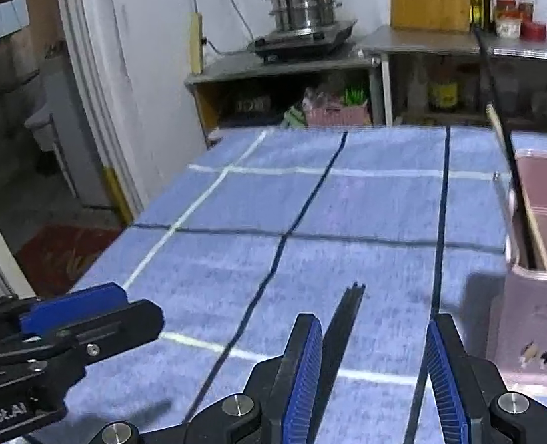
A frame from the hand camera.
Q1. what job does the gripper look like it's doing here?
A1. picking up chopsticks

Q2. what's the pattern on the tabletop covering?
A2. checked, with dark and pale lines

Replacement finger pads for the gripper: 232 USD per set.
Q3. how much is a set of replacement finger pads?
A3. A set of replacement finger pads costs 232 USD.

Q4. In this picture, how far from the camera is point (x=408, y=12) (meters)? Tell me briefly.
A4. Looks like 1.41 meters.

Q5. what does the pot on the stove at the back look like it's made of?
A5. shiny metal

